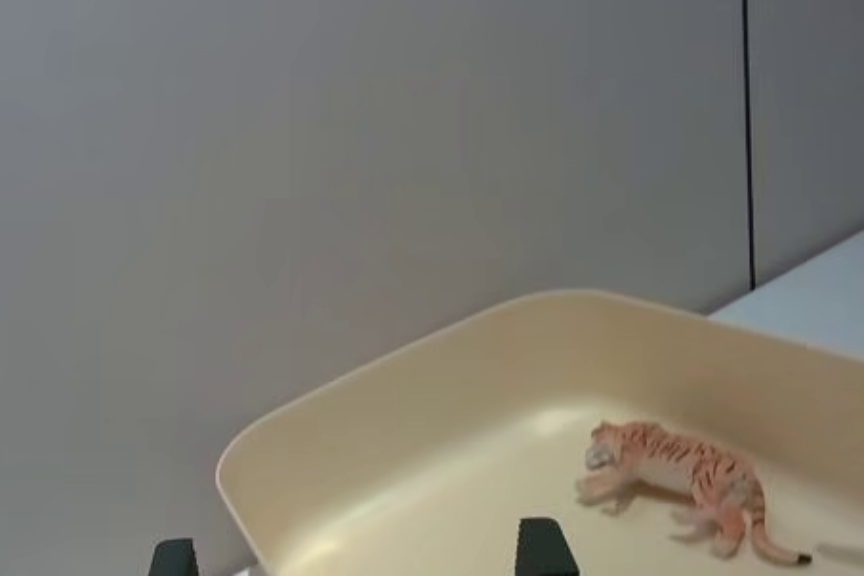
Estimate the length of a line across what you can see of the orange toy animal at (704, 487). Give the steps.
Real size ≈ 3.8 cm
Edges: (690, 523), (720, 449)
Apparent size = √((720 − 690)² + (523 − 449)²) = 80 px
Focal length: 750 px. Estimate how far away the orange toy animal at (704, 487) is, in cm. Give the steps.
Depth = focal length × real size / apparent size = 750 × 3.8 / 80 = 35.6 cm
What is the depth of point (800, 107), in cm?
51.5
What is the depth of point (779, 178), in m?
0.527
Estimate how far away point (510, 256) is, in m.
0.448
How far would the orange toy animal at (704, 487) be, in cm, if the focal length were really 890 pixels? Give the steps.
Depth = focal length × real size / apparent size = 890 × 3.8 / 80 = 42.3 cm
